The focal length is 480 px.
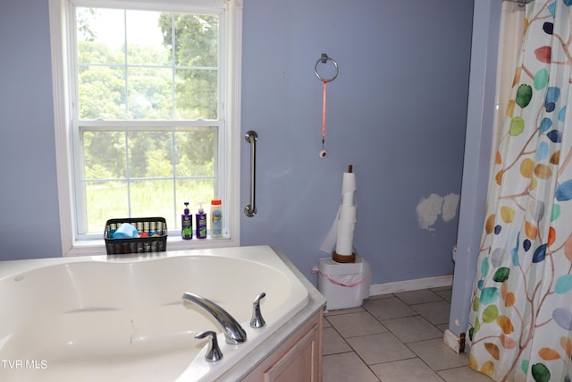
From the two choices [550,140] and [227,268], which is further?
[227,268]

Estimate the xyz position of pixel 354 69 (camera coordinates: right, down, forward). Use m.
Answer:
(0.43, -0.76, 3.01)

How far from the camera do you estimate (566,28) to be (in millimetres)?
2006

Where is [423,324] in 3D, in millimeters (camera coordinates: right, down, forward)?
(843, 818, 2949)

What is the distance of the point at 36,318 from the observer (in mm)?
2318

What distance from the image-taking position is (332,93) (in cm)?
298

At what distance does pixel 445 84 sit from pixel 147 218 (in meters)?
2.15

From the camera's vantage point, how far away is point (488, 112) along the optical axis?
240 cm

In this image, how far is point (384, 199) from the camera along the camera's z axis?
10.7 ft

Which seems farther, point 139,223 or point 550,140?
point 139,223

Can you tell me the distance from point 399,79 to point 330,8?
653 mm

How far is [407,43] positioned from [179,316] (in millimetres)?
2178

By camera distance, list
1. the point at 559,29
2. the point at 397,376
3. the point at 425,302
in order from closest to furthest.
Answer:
the point at 559,29
the point at 397,376
the point at 425,302

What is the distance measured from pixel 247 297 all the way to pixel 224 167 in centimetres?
83

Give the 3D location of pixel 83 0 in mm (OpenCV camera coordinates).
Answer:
(-1072, -1008, 2543)

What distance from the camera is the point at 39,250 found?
8.58 feet

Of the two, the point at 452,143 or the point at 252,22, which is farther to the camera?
the point at 452,143

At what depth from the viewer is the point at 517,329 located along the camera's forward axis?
2238mm

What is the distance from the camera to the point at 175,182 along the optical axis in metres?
2.87

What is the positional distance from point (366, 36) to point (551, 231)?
1.62 m

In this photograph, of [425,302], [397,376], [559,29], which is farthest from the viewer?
[425,302]

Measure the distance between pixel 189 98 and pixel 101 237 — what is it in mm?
962

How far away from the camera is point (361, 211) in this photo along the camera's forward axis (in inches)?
127
